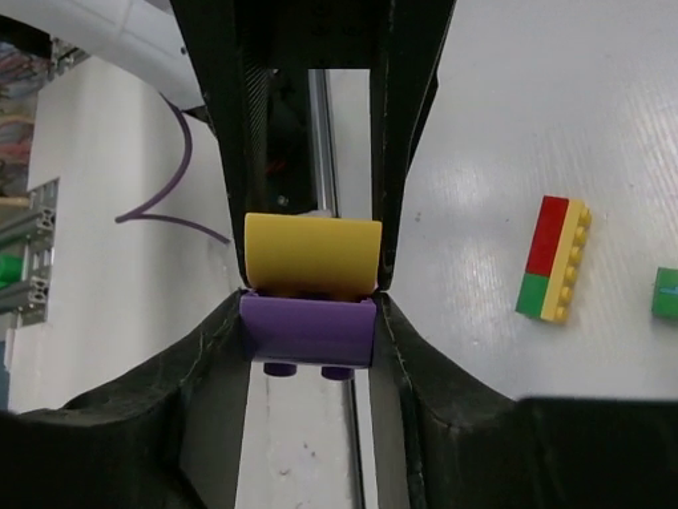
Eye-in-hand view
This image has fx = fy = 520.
Tell me how far into the scene the purple brick seen at column 307, row 328 sits, measured from the camera. Report lengths in cm.
=> 12.5 cm.
Find the depth of pixel column 153, row 338. Report lengths in cm.
=> 66.3 cm.
Work out how far pixel column 499, row 230 is from the camera's viewpoint. Report lengths in cm.
=> 45.9 cm.
Is it more than 30 cm from the camera to pixel column 249, row 185? Answer yes or no.
=> No.
I'd like the distance from the camera to pixel column 495, row 230. Report lengths in cm.
=> 46.1 cm.
Need depth of pixel column 440, row 214 from the camera. Report lengths in cm.
=> 49.1 cm.
